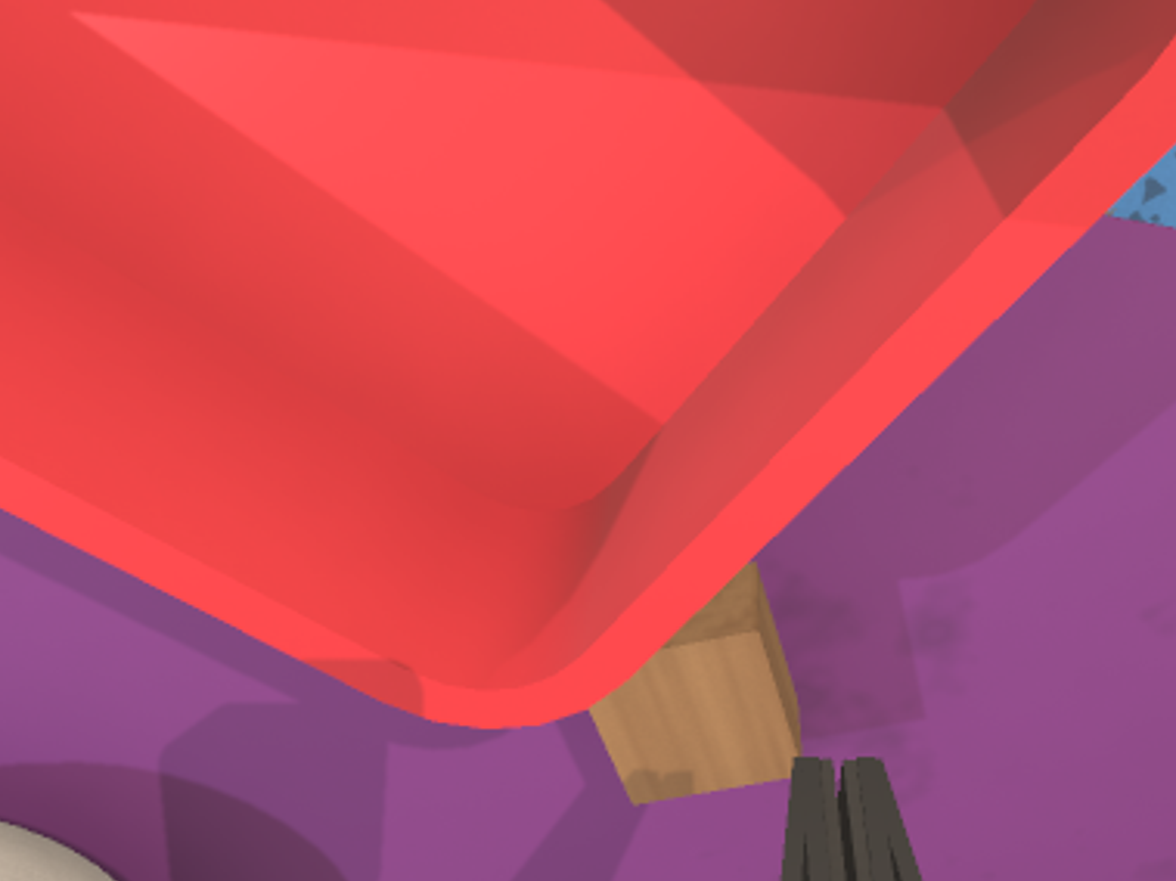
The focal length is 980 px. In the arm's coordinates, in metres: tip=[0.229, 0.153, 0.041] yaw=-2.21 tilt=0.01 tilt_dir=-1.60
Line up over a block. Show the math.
Block: pixel (705, 702)
Going straight down, the gripper lands at: (802, 498)
Offset right in the image ~ -0.017 m
Offset up in the image ~ -0.030 m
Image right, in the arm's axes = (cos(yaw), sin(yaw)) = (cos(-2.21), sin(-2.21)) = (-0.597, -0.803)
Image up, in the arm's axes = (-sin(yaw), cos(yaw)) = (0.803, -0.597)
Move = offset right * image right + offset up * image up = -0.017 * (-0.597, -0.803) + (-0.030) * (0.803, -0.597) = (-0.014, 0.032) m
Target = tip + move = (0.229, 0.153) + (-0.014, 0.032) = (0.215, 0.185) m
Length of the move = sqrt((-0.014)**2 + 0.032**2) = 0.035 m
Already lined up (within 0.02 m)? 0.035 >= 0.02, so no
